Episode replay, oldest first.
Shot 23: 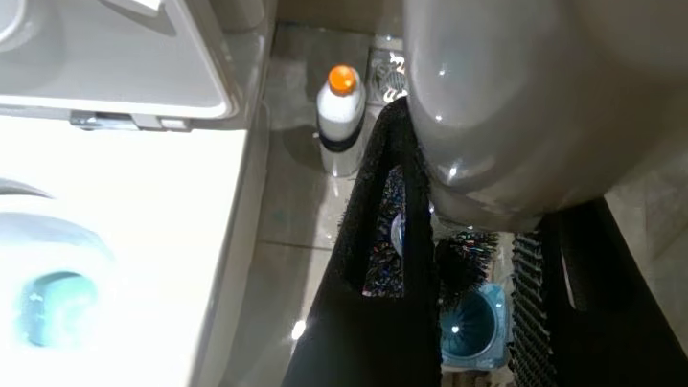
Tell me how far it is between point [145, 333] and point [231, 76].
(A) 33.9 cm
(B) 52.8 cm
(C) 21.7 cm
C
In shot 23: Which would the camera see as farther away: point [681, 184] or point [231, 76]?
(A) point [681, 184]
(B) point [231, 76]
A
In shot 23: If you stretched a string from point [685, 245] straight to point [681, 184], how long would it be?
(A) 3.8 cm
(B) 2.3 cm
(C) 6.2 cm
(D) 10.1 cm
D
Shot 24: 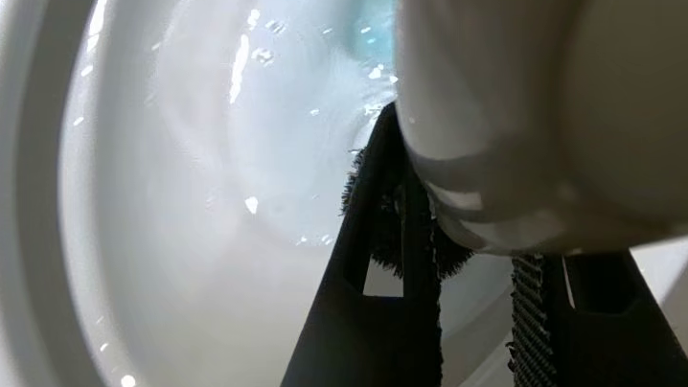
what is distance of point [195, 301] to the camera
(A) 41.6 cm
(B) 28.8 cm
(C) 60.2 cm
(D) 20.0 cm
A
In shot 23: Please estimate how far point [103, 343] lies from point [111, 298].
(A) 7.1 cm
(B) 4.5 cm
B
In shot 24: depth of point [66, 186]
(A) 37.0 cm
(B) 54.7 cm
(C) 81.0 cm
A
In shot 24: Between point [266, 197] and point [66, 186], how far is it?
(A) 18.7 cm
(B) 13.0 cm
B
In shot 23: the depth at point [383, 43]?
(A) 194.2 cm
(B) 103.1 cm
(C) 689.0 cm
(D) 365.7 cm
B
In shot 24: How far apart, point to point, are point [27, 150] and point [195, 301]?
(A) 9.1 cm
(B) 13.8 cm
B
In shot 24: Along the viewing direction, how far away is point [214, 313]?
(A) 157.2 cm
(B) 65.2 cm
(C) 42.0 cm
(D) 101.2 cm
C
